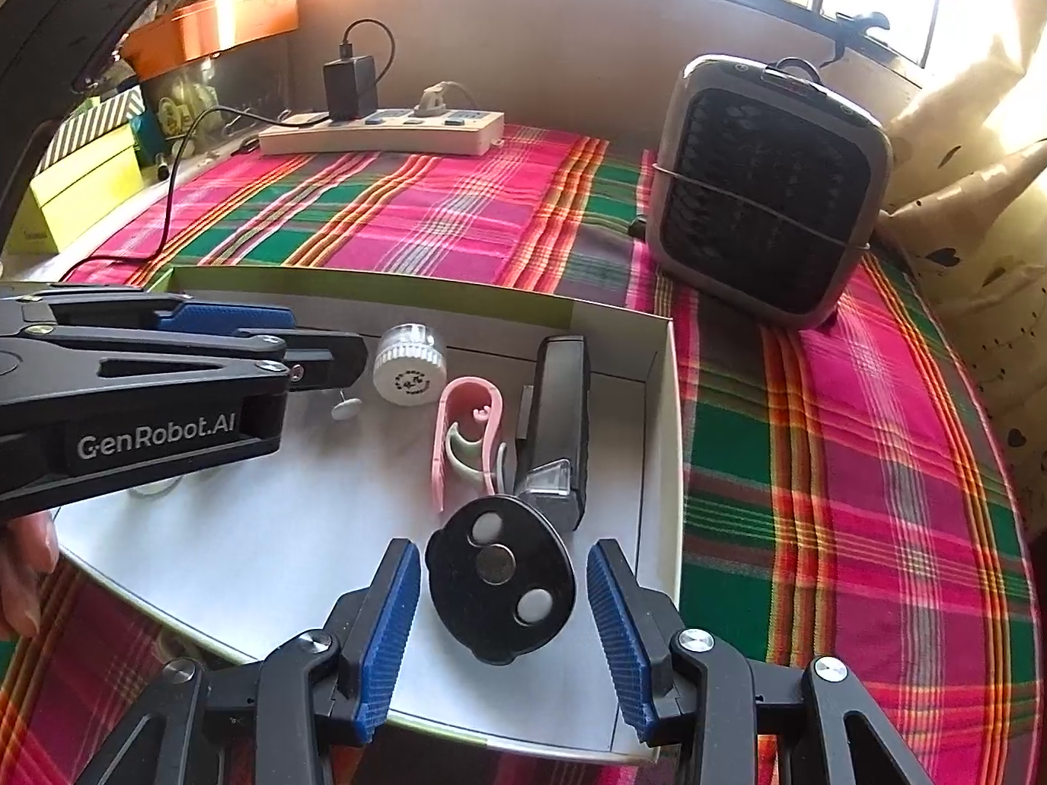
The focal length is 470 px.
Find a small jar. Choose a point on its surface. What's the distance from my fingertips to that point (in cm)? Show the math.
Where the fingertips would meet: pixel (502, 563), depth ≈ 12.9 cm
Small jar: pixel (410, 369), depth ≈ 16.2 cm
Forward = object depth - fingertip depth = 16.2 - 12.9 = 3.3 cm
Right of the fingertips ≈ -3.2 cm
Down from the fingertips ≈ -5.9 cm
Total distance = sqrt(forward^2 + right^2 + down^2) = sqrt(3.3^2 + (-3.2)^2 + (-5.9)^2) = 7.5 cm
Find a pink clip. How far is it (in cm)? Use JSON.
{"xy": [465, 441], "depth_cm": 15.4}
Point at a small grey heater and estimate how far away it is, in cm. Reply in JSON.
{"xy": [770, 190], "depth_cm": 17.2}
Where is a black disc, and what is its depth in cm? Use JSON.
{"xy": [501, 590], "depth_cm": 11.7}
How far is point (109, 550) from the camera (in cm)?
13.3
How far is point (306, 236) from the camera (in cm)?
26.5
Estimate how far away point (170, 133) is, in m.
0.426
